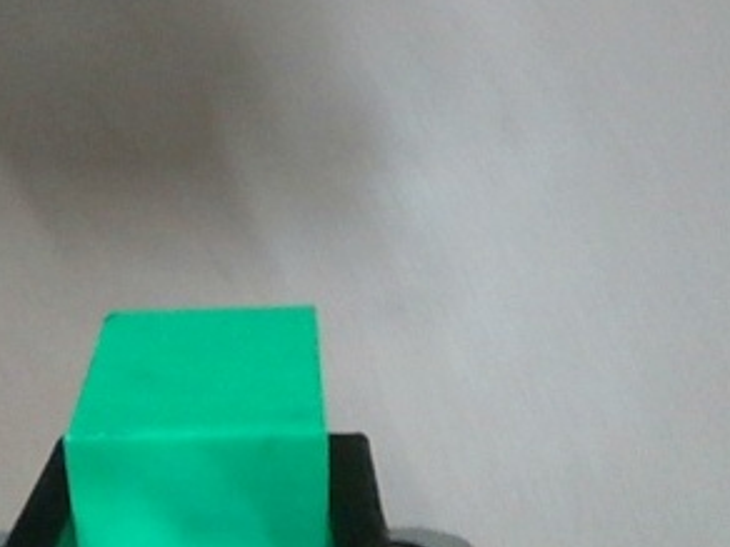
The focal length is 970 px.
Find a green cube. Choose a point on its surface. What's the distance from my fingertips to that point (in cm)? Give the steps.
Where the fingertips would meet: at (212, 485), depth ≈ 16.4 cm
Green cube: at (206, 493), depth ≈ 12.5 cm
Ahead = object depth - fingertip depth = 12.5 - 16.4 = -3.9 cm
Right of the fingertips ≈ 0.2 cm
Down from the fingertips ≈ -1.3 cm
Distance = √(ahead² + right² + down²) = √((-3.9)² + 0.2² + (-1.3)²) = 4.1 cm
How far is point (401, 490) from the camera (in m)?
0.25
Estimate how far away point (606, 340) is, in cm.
24.7
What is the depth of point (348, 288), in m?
0.24
